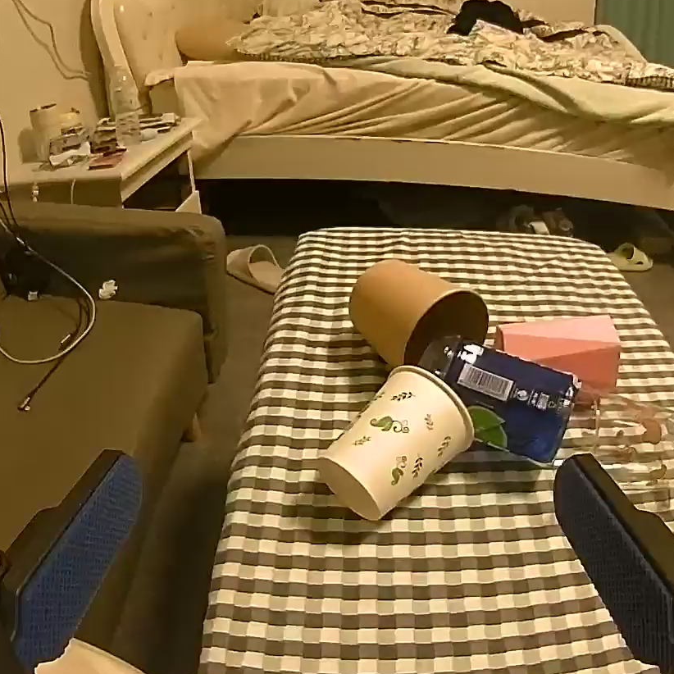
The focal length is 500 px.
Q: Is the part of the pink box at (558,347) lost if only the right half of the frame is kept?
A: no
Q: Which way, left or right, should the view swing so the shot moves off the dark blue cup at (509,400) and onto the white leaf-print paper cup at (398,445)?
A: left
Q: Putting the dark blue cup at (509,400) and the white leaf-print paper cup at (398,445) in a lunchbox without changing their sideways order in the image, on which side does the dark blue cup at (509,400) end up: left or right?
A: right
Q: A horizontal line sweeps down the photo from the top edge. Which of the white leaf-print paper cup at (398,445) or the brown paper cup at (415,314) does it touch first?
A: the brown paper cup
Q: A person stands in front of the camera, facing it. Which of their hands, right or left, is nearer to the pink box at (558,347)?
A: left
